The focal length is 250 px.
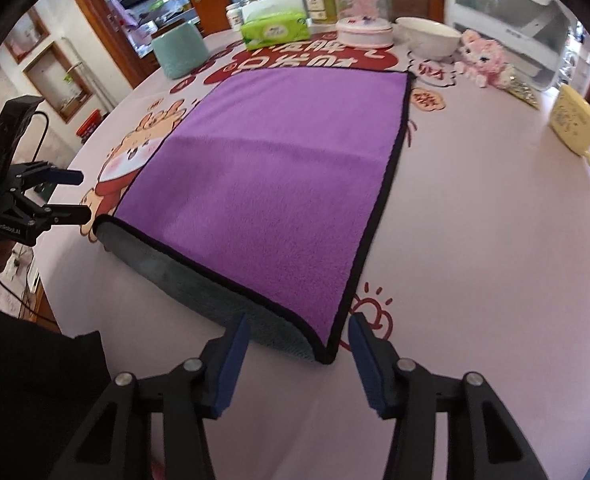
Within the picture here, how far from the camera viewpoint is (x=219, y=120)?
0.27 m

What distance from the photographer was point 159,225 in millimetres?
215

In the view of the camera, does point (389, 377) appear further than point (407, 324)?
No

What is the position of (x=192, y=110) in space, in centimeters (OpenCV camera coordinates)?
(-15.3, -19.5, 30.4)

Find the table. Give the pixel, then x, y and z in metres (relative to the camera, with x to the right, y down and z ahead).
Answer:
(476, 259), at (0.136, 0.012, 0.146)

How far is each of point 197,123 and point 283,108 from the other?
118 millimetres

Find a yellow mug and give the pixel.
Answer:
[572, 124]

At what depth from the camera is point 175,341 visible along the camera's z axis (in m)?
0.17

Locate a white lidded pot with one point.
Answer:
[365, 30]

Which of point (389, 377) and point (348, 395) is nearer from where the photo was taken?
point (389, 377)

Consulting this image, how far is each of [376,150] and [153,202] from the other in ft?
0.77

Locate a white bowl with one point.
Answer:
[428, 35]

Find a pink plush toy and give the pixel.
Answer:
(485, 58)

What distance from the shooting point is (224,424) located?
0.13 metres

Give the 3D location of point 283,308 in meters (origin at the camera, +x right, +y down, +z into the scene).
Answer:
(-0.007, 0.040, 0.138)

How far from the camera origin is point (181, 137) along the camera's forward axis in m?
0.27

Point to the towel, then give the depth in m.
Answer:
(266, 171), 0.213 m

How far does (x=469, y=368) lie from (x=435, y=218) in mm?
115

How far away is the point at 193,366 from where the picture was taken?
0.234ft

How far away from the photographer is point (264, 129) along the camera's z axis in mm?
240

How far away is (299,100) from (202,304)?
240 mm

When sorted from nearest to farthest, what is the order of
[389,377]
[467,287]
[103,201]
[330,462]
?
[389,377]
[330,462]
[467,287]
[103,201]

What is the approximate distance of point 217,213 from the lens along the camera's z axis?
20.4cm
